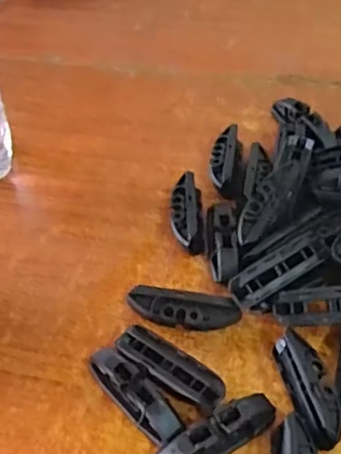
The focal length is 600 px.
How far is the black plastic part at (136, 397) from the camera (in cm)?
34.7
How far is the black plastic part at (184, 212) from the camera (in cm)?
43.8
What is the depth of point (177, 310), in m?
0.374
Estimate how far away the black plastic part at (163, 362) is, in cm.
35.8
